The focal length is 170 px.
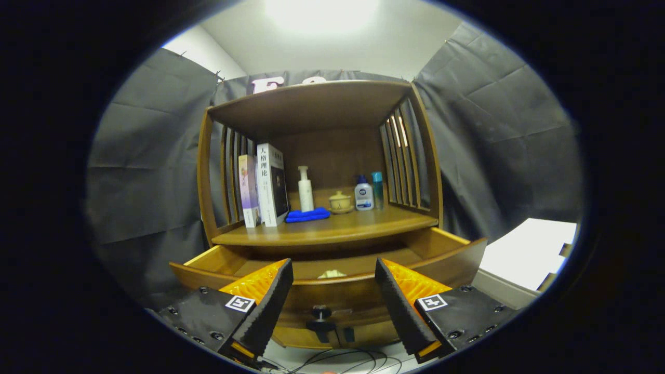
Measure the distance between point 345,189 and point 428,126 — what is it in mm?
429

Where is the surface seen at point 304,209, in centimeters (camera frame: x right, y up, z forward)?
(-10.8, -5.9, 57.2)

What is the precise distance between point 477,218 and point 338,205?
34.06 inches

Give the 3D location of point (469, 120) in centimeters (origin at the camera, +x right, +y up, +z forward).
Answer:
(91.2, 57.3, 77.6)

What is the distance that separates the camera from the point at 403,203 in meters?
0.530

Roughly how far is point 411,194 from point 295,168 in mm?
450

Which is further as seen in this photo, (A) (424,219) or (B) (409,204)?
(B) (409,204)

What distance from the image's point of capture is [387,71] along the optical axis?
1425 mm

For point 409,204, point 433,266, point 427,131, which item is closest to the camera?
point 433,266

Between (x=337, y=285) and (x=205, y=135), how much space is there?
463 millimetres

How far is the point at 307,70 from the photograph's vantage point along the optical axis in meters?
1.163

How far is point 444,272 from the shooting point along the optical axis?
0.182 meters

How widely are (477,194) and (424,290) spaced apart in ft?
3.507

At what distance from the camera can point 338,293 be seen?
167 mm

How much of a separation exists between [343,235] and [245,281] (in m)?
0.252

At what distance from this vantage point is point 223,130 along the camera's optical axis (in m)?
0.411

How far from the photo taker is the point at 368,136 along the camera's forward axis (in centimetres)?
67.0

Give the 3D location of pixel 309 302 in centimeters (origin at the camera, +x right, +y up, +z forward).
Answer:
(-3.2, -15.0, 16.4)

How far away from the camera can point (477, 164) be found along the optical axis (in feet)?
2.577

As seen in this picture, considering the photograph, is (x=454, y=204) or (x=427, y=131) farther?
(x=454, y=204)

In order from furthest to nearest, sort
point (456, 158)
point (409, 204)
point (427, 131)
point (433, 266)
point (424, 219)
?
1. point (456, 158)
2. point (409, 204)
3. point (424, 219)
4. point (427, 131)
5. point (433, 266)

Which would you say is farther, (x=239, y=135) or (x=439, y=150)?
(x=439, y=150)

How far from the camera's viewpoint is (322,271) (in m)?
0.373
